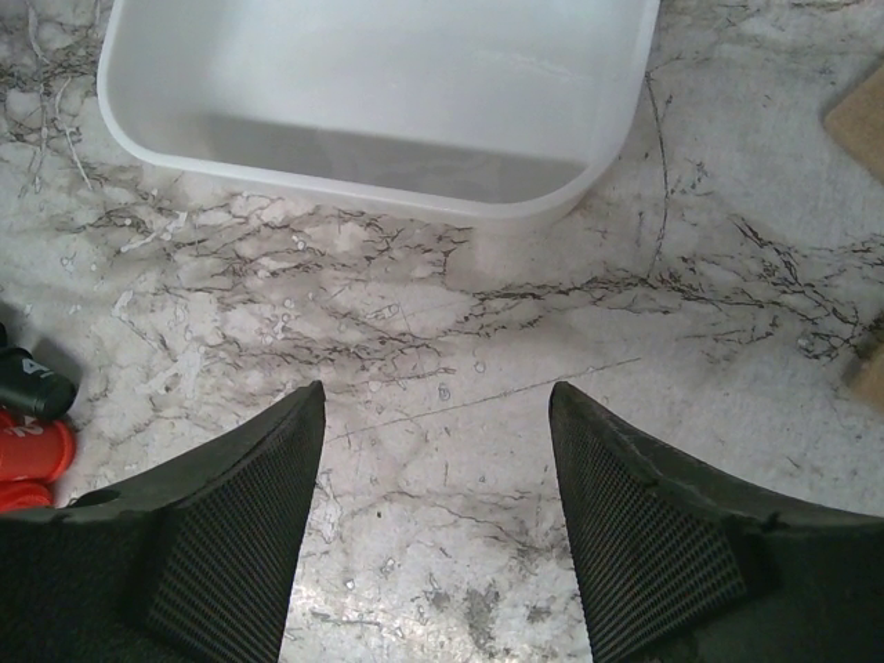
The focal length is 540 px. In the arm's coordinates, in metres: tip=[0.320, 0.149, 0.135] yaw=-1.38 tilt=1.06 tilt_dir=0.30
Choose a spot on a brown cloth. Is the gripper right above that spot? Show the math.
Brown cloth: pixel (854, 123)
Where the gripper would land: (483, 412)
Gap right in the image ≈ 0.170 m
Gap up in the image ≈ 0.123 m
Image right, in the arm's axes = (cos(yaw), sin(yaw)) = (cos(-1.38), sin(-1.38)) = (0.190, -0.982)
Image up, in the arm's axes = (-sin(yaw), cos(yaw)) = (0.982, 0.190)
Move = gap right × image right + gap up × image up = 0.170 × (0.190, -0.982) + 0.123 × (0.982, 0.190) = (0.153, -0.144) m
Target = tip + move = (0.320, 0.149) + (0.153, -0.144) = (0.473, 0.005) m
Distance to move = √(0.153² + (-0.144)²) = 0.210 m
Lined up (within 0.02 m)? 0.210 ≥ 0.02, so no
